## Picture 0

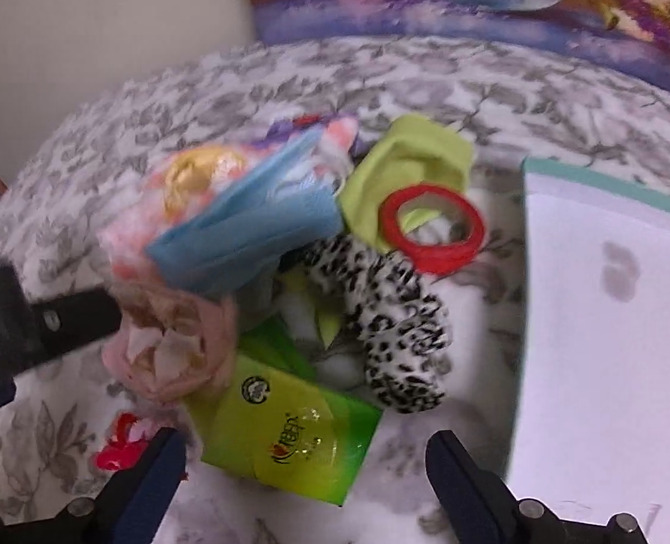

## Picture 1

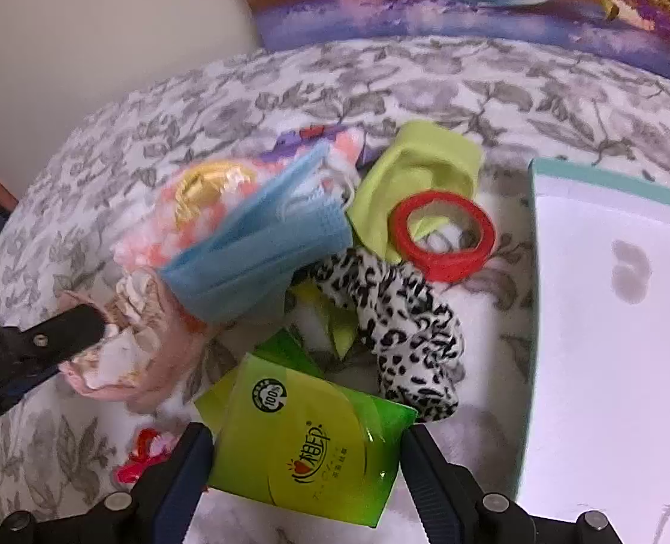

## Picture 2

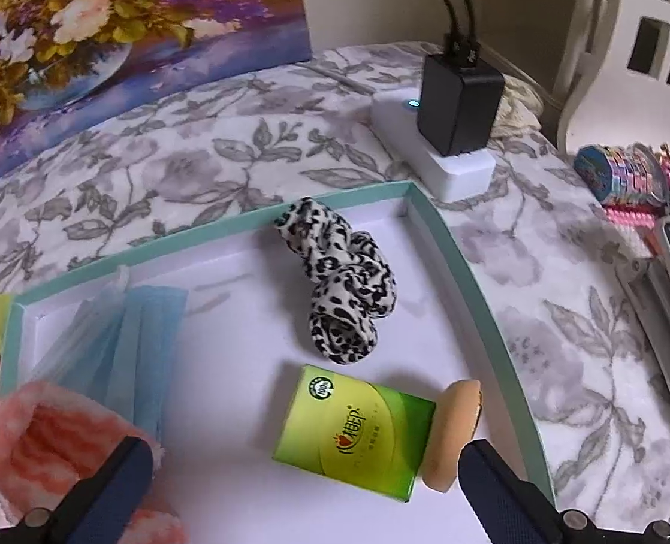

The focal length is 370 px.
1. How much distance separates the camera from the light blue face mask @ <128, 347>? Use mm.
Its depth is about 159 millimeters.
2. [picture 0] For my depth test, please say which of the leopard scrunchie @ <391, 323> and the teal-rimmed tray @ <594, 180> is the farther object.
Looks like the teal-rimmed tray.
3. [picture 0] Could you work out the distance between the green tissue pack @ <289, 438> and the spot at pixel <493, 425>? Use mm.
Roughly 97 millimeters.
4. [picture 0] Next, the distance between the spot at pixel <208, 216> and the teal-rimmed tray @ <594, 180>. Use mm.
I'd say 226 millimeters.
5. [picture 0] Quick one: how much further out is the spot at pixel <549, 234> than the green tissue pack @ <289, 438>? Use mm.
It's 67 millimeters deeper.
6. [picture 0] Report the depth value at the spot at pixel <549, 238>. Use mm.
Maybe 198 millimeters.
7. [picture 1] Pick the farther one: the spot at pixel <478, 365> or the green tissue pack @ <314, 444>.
The spot at pixel <478, 365> lies farther out.
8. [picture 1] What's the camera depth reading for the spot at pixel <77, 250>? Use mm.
It's about 334 millimeters away.
